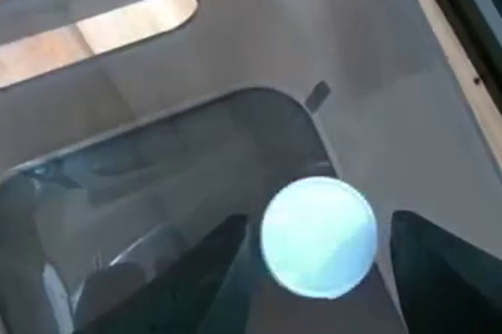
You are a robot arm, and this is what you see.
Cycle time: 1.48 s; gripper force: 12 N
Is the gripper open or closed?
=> Partly open, around something round
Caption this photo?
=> A pale round object sits between two dark gripper fingers above a grey surface.
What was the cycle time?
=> The cycle time was 1.48 s.
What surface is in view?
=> A grey surface with a dark, shiny rounded panel
